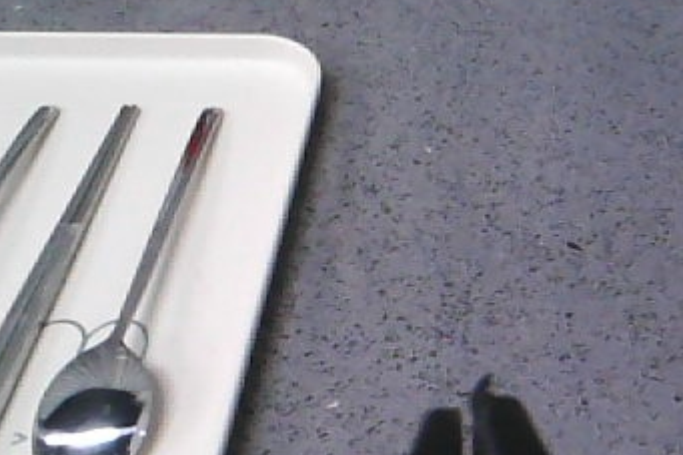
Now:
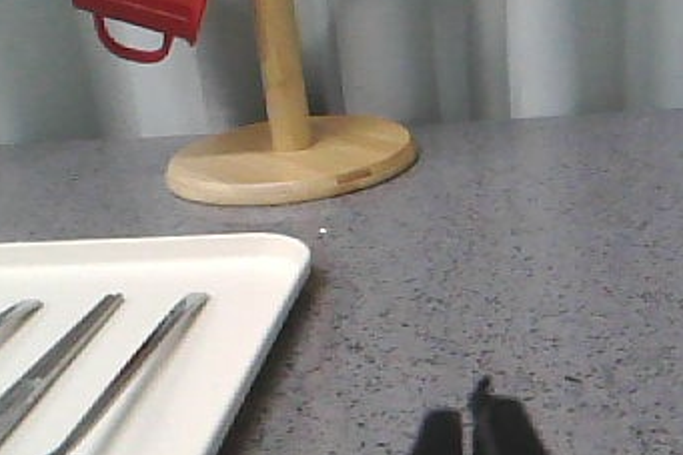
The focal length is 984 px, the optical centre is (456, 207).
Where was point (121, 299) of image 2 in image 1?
[137, 112]
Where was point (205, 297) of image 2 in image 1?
[221, 115]
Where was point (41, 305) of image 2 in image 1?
[59, 113]
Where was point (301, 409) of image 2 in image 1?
[326, 269]
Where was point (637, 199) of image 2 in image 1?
out of view
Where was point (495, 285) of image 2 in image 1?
[504, 111]
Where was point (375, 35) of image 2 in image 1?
out of view
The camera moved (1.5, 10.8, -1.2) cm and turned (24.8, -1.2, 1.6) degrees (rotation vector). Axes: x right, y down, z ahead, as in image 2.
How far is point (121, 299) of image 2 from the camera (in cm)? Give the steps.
In image 1: (137, 112)
Lens distortion: small
Corrected for the turn = (137, 112) rotated by (-24.8, 1.2, -1.6) degrees = (146, 560)
Parallax in y = 560 - 299 = 261 px
Pixels from centre = 560 - 207 = 353 px
Depth = (focal length * move down - pixels from centre * move ahead) / parallax = (984 * 10.8 - 353 * (-1.2)) / 261 = (10627.2 - (-423.6)) / 261 = 11050.8 / 261 = 42.3 cm
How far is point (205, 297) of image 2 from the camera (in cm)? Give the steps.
In image 1: (221, 115)
Lens distortion: small
Corrected for the turn = (221, 115) rotated by (-24.8, 1.2, -1.6) degrees = (234, 561)
Parallax in y = 561 - 297 = 264 px
Pixels from centre = 561 - 207 = 354 px
Depth = (focal length * move down - pixels from centre * move ahead) / parallax = (984 * 10.8 - 354 * (-1.2)) / 264 = (10627.2 - (-424.8)) / 264 = 11052 / 264 = 41.9 cm
